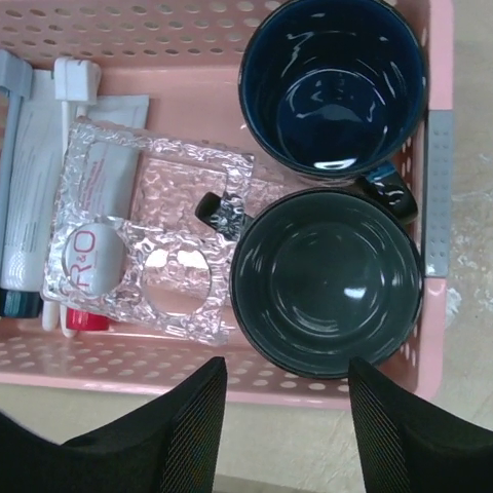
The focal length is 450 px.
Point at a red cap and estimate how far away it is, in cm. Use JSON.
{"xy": [79, 323], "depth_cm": 28.2}
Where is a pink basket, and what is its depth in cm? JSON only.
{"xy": [163, 45], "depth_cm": 28.1}
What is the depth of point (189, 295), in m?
0.228
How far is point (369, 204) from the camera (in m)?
0.210
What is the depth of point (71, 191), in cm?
23.2
